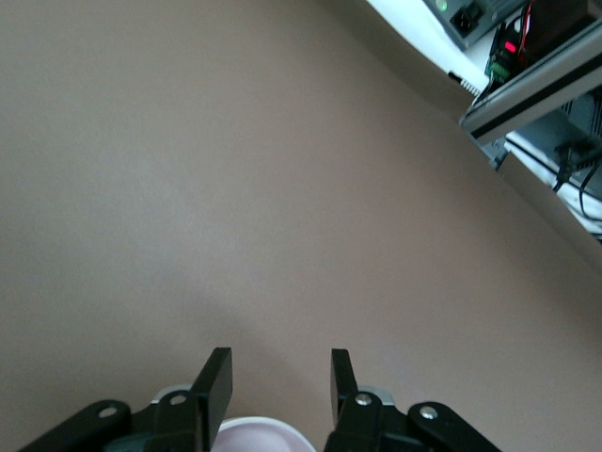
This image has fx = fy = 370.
> How far is point column 103, row 44 to point column 281, row 189?
A. 7.9 inches
B. 13.6 inches
A. 7.9 inches
> Does point column 530, row 241 sit beyond the 10 inches mark from the camera?
A. No
B. Yes
B. Yes
> Which is farther away in this picture, point column 546, row 32 or point column 60, row 341?
A. point column 546, row 32
B. point column 60, row 341
A. point column 546, row 32
> Tell me: point column 463, row 26 or point column 103, row 44, which is nearer the camera?
A. point column 463, row 26
B. point column 103, row 44
B. point column 103, row 44
> How far does point column 415, row 176 lie from the point of view of this shot?
A. 23.7 inches
B. 15.3 inches
C. 9.9 inches
D. 6.4 inches
B. 15.3 inches
> If you stretched a string from point column 546, row 32 straight to point column 415, row 176, how long would it be?
A. 15.3 inches
B. 26.5 inches
C. 8.8 inches
C. 8.8 inches
> Distance between point column 530, row 241 and point column 463, row 26 please
A. 10.7 inches
B. 47.3 inches
C. 22.5 inches
A. 10.7 inches
